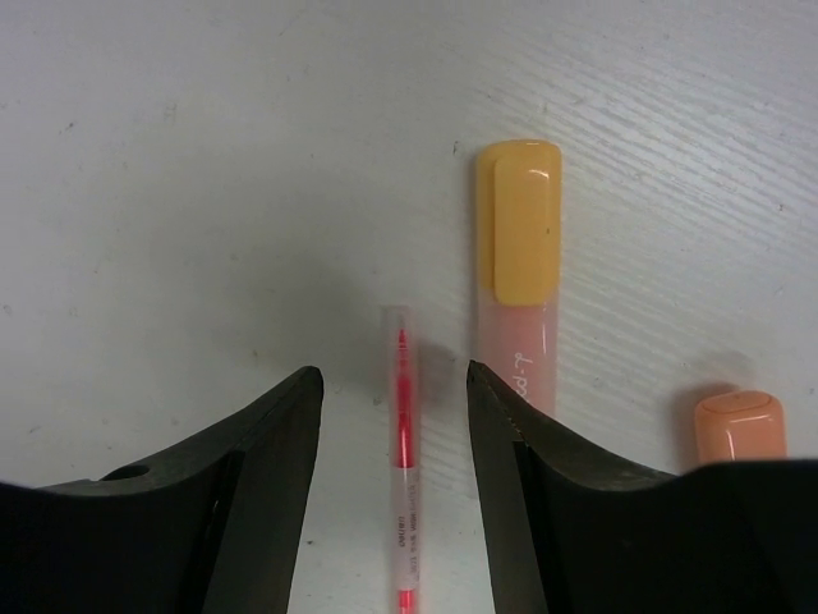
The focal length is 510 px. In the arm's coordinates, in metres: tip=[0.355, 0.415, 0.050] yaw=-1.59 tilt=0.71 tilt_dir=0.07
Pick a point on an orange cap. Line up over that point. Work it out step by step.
Orange cap: at (739, 425)
Where the gripper would land: (400, 360)
Error right in the picture ≈ 0.102 m
Error up in the picture ≈ -0.016 m
Picture right, in the arm's axes = (cos(yaw), sin(yaw)) = (cos(-1.59), sin(-1.59)) = (-0.019, -1.000)
Picture up, in the arm's axes = (-sin(yaw), cos(yaw)) = (1.000, -0.019)
Move = error right × picture right + error up × picture up = 0.102 × (-0.019, -1.000) + (-0.016) × (1.000, -0.019) = (-0.018, -0.102) m
New position = tip + move = (0.355, 0.415) + (-0.018, -0.102) = (0.337, 0.313) m
Distance to move = √((-0.018)² + (-0.102)²) = 0.104 m
Lined up before moving (within 0.02 m)? 0.104 ≥ 0.02, so no
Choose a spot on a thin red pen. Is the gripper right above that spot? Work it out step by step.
Thin red pen: at (404, 531)
Where the gripper would land: (400, 360)
Error right in the picture ≈ 0.000 m
Error up in the picture ≈ -0.065 m
Picture right, in the arm's axes = (cos(yaw), sin(yaw)) = (cos(-1.59), sin(-1.59)) = (-0.019, -1.000)
Picture up, in the arm's axes = (-sin(yaw), cos(yaw)) = (1.000, -0.019)
Move = error right × picture right + error up × picture up = 0.000 × (-0.019, -1.000) + (-0.065) × (1.000, -0.019) = (-0.065, 0.001) m
New position = tip + move = (0.355, 0.415) + (-0.065, 0.001) = (0.290, 0.416) m
Distance to move = √((-0.065)² + 0.001²) = 0.065 m
Lined up (within 0.02 m)? 0.065 ≥ 0.02, so no
